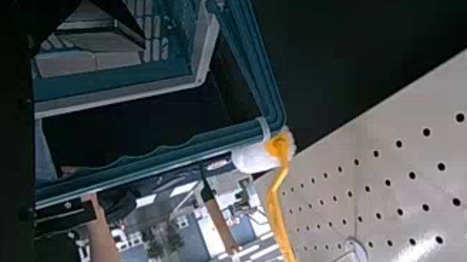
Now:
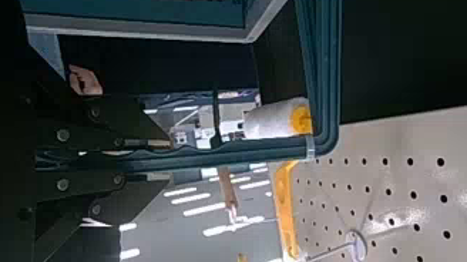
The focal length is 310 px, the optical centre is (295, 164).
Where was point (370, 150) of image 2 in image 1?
[341, 157]
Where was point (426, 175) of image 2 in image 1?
[392, 161]
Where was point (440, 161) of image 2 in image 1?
[398, 143]
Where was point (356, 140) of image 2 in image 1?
[328, 153]
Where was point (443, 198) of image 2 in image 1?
[412, 175]
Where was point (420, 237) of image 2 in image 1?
[406, 219]
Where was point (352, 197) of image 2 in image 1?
[339, 206]
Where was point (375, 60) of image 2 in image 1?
[325, 81]
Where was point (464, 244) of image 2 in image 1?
[442, 210]
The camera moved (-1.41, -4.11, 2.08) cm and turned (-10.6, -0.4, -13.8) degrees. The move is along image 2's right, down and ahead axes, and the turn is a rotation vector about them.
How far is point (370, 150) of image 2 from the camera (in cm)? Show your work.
In image 1: (341, 157)
Lens distortion: small
Without the rotation = (341, 157) rotated by (10.6, 0.4, 13.8) degrees = (351, 111)
Shift in y = 111 - 150 = -39 px
Pixels from centre = 111 - 164 = -53 px
Depth = (focal length · move down - pixels from centre · move ahead) / shift = (310 · (-4.11) - (-53) · 2.08) / (-39) = (-1274.1 - (-110.24)) / (-39) = -1163.86 / (-39) = 29.8 cm
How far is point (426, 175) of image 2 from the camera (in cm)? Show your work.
In image 1: (392, 161)
Lens distortion: small
Without the rotation = (392, 161) rotated by (10.6, 0.4, 13.8) degrees = (400, 127)
Shift in y = 127 - 175 = -48 px
Pixels from centre = 127 - 164 = -37 px
Depth = (focal length · move down - pixels from centre · move ahead) / shift = (310 · (-4.11) - (-37) · 2.08) / (-48) = (-1274.1 - (-76.96)) / (-48) = -1197.14 / (-48) = 24.9 cm
